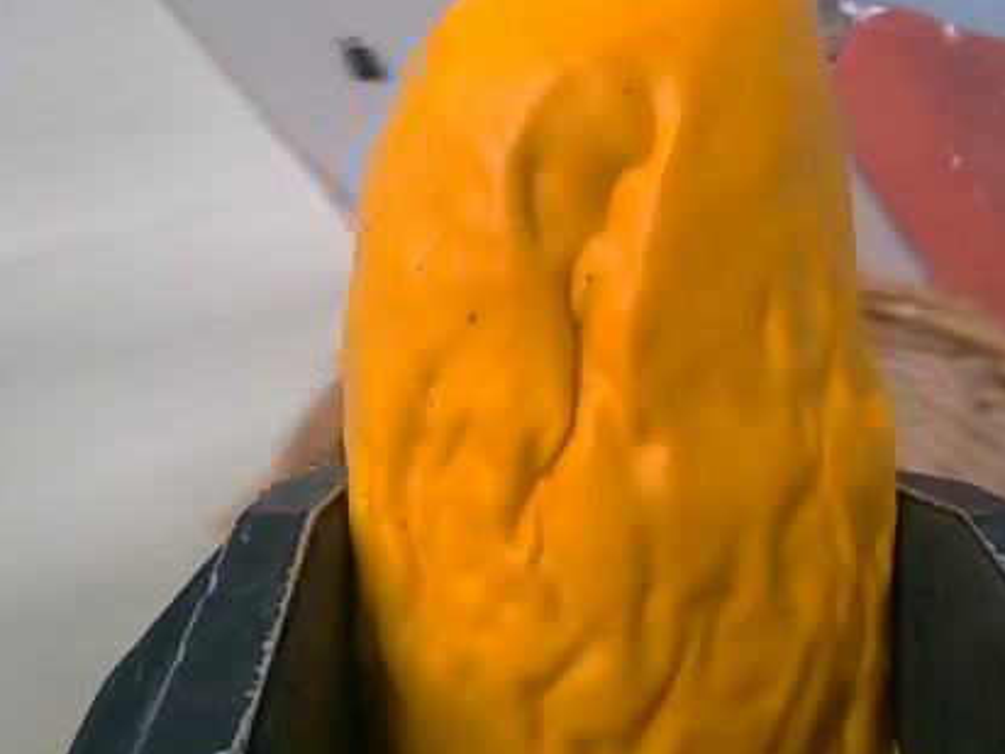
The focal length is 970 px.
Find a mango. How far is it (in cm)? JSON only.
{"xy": [618, 440], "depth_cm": 7.1}
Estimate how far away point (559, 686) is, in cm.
7.0
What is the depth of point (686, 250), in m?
0.072
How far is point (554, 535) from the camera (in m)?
0.070
